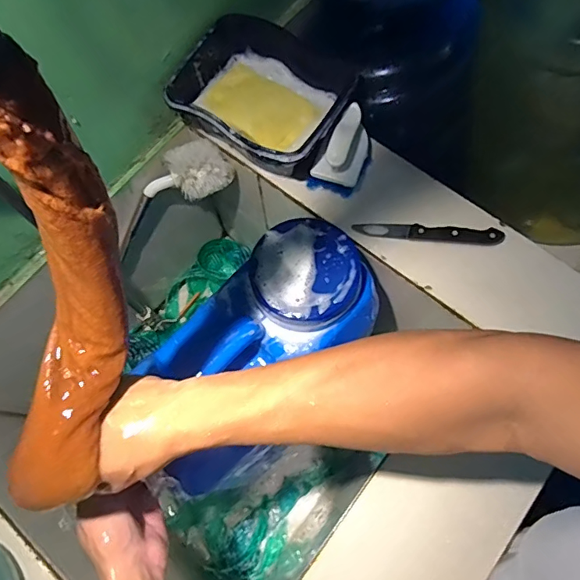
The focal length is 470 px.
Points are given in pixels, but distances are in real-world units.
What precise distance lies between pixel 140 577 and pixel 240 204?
0.561 metres

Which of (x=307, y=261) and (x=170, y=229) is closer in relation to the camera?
(x=307, y=261)

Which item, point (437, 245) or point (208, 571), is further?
point (208, 571)

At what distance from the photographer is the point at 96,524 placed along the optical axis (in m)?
0.389

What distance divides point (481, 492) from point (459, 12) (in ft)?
1.874

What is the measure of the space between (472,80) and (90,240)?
1.954 ft

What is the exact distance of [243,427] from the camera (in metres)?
0.311

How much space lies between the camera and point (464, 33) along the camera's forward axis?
61.3cm

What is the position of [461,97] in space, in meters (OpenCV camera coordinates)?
(0.246, -0.277, 0.682)

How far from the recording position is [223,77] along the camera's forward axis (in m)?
0.641

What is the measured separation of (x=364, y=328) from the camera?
54.8cm

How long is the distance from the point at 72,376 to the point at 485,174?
2.170ft

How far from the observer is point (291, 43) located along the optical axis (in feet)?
2.005

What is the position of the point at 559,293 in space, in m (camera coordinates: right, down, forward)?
(0.315, 0.004, 0.562)

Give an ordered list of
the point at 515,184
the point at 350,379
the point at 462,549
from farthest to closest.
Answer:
the point at 515,184, the point at 462,549, the point at 350,379

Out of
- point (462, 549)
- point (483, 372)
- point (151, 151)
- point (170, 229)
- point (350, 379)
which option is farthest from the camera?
point (170, 229)

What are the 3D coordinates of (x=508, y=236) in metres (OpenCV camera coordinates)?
(0.265, -0.065, 0.581)

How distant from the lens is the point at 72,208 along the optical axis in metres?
0.219

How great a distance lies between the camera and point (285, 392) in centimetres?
31.0

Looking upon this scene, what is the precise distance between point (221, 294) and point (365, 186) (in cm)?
23.5

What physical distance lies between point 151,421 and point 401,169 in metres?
0.463

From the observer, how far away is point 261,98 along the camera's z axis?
60.3cm
